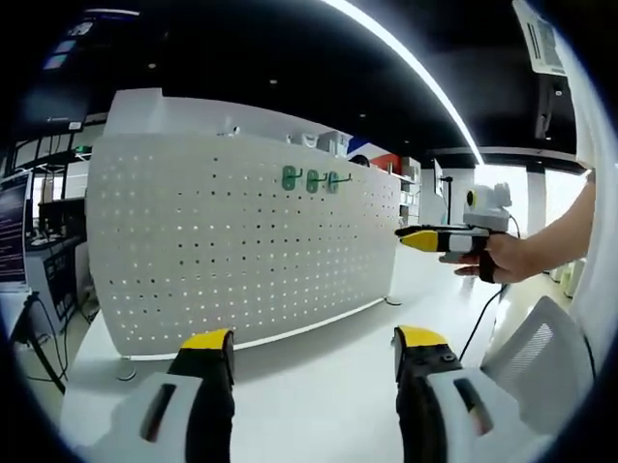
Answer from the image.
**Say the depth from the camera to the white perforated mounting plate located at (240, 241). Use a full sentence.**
The z-distance from the camera to the white perforated mounting plate located at (240, 241) is 315mm.

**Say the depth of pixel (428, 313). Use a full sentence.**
The z-distance from the camera to pixel (428, 313) is 474mm.

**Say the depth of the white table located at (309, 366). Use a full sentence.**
The z-distance from the camera to the white table located at (309, 366) is 300mm.

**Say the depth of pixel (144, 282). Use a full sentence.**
The z-distance from the camera to pixel (144, 282) is 228mm.

